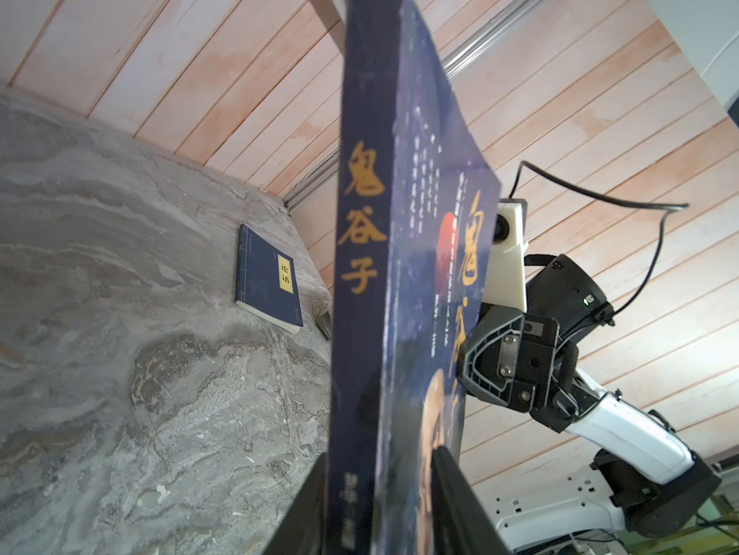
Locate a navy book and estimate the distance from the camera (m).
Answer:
(267, 276), 0.573 m

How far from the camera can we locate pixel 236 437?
0.373 m

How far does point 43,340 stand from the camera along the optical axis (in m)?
0.276

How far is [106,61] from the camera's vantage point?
16.60 inches

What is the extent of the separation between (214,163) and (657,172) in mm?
938

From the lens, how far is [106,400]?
11.37 inches

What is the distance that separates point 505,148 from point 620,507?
26.60 inches

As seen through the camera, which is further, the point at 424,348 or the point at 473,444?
the point at 473,444

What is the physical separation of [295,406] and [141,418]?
0.215m

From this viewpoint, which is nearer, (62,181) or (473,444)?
(62,181)

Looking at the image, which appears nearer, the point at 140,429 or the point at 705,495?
the point at 140,429

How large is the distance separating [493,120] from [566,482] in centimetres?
71.2

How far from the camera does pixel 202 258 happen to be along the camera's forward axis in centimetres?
47.9

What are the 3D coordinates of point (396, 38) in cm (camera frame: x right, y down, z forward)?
(0.5, -3.9, 5.5)

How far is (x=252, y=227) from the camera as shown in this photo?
64.1 centimetres

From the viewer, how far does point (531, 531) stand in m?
0.427

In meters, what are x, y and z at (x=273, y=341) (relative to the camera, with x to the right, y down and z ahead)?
(-0.156, 0.098, 0.516)

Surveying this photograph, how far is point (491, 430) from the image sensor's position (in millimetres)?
765
